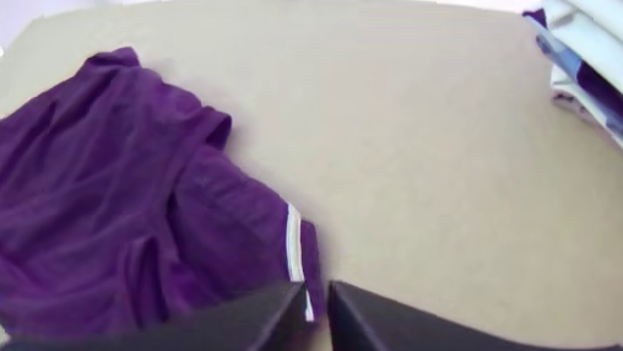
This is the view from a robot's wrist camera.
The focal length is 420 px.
### Range to pixel column 233, row 106?
A) 0.17 m B) 0.37 m
B

### Straight-line distance, pixel column 233, row 106 to pixel column 504, row 124?
A) 0.23 m B) 0.48 m C) 0.99 m D) 0.11 m
A

### Quick one: depth of pixel column 370, row 290?
A) 0.25 m B) 0.04 m C) 0.14 m D) 0.08 m
A

### Checking: how far is pixel column 449, row 316 from my camera right now?
A) 0.55 m B) 0.14 m C) 0.35 m D) 0.22 m
D

